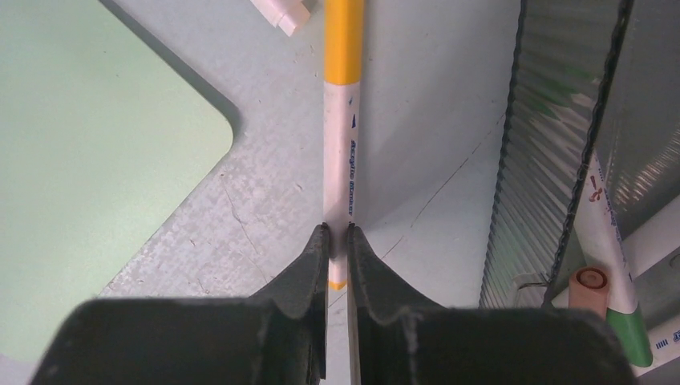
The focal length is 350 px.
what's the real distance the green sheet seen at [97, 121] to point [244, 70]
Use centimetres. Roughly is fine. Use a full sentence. The green sheet seen at [97, 121] and point [244, 70] are 6 centimetres apart.
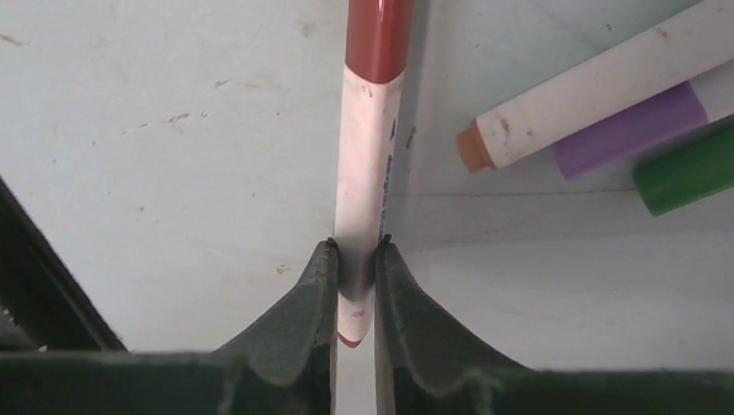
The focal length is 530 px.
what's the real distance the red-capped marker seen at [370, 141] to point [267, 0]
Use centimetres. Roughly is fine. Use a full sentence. The red-capped marker seen at [370, 141] and point [267, 0] are 4 centimetres apart.
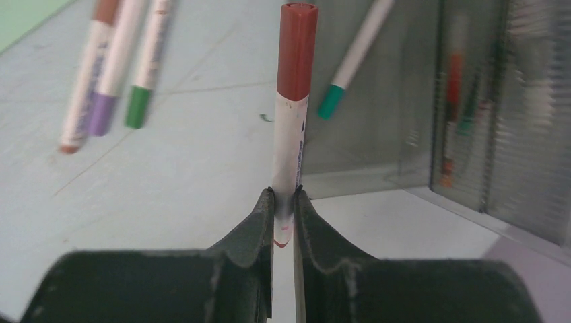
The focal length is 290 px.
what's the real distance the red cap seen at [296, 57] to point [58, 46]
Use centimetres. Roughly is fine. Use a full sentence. The red cap seen at [296, 57] and point [58, 46] are 19 centimetres apart.
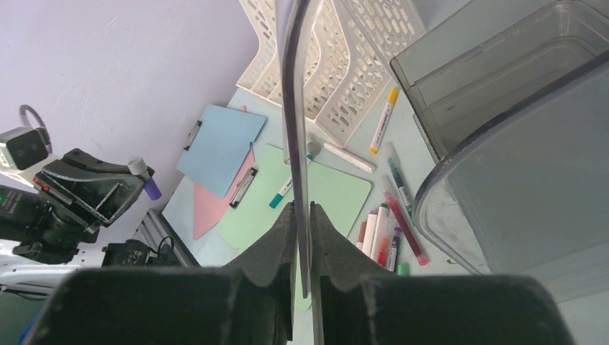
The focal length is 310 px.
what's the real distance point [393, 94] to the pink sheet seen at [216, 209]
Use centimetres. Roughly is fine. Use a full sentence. Point [393, 94] and the pink sheet seen at [216, 209] are 46 centimetres apart.
